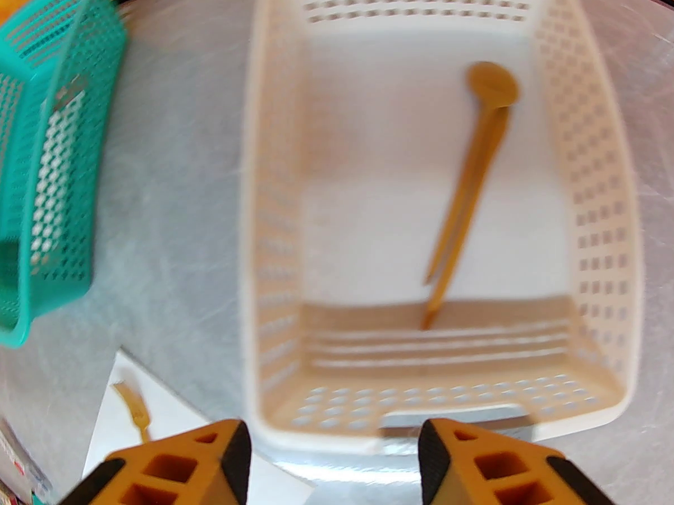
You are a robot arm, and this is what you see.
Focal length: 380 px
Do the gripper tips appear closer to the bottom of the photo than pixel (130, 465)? No
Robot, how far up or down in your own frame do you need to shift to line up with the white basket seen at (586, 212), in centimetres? up by 1.0
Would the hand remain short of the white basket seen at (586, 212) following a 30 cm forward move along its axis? No
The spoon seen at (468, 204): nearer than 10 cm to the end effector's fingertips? No
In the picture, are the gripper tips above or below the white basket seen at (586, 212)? Below
